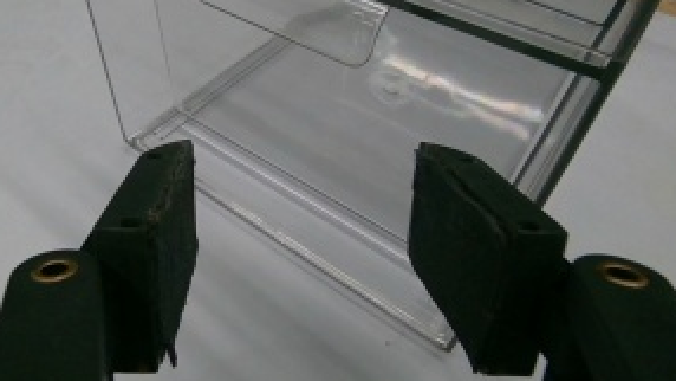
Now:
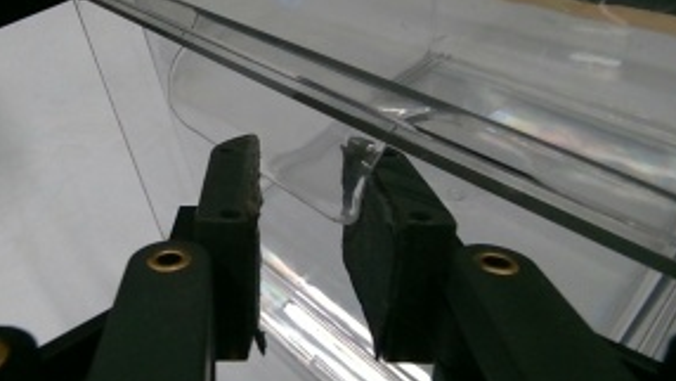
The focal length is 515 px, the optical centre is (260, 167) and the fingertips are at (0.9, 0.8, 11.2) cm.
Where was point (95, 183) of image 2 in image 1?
[46, 96]
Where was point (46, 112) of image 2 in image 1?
out of view
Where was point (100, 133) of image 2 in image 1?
[41, 50]
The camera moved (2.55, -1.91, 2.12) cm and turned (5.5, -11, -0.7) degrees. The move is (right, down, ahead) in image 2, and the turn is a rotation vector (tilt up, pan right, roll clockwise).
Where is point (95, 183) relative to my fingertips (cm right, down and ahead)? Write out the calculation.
In image 1: (46, 96)
Lens distortion: small
With the camera's turn undone = (46, 96) rotated by (-5.5, 11, 0.7) degrees = (156, 147)
Disparity in x = 156 - 95 = 61 px
Pixels from centre = 156 - 260 = -104 px
Depth = (focal length * move right - pixels from centre * move ahead) / disparity = (515 * 2.55 - (-104) * 2.12) / 61 = (1313.25 - (-220.48)) / 61 = 1533.73 / 61 = 25.1 cm
Right of the camera = (x - centre x) * depth / focal length = (95 - 260) * 25.1 / 515 = -8.0 cm
Down from the camera = (y - centre y) * depth / focal length = (183 - 167) * 25.1 / 515 = 0.8 cm
Offset = (right, down, depth) - fingertips = (-8.0, 0.8, 25.1) - (0.9, 0.8, 11.2) = (-8.9, 0.0, 13.9) cm
If I closed now, would that point be between the fingertips? no
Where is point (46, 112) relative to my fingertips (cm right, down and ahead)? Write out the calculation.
In image 1: out of view, so can't triangulate
Estimated depth ≈ 31.2 cm
Right of the camera = (x - centre x) * depth / focal length = (46 - 260) * 31.2 / 515 = -13.0 cm
Down from the camera = (y - centre y) * depth / focal length = (112 - 167) * 31.2 / 515 = -3.3 cm
Offset = (right, down, depth) - fingertips = (-13.0, -3.3, 31.2) - (0.9, 0.8, 11.2) = (-13.9, -4.1, 20.0) cm
If I closed now, would that point be between the fingertips? no
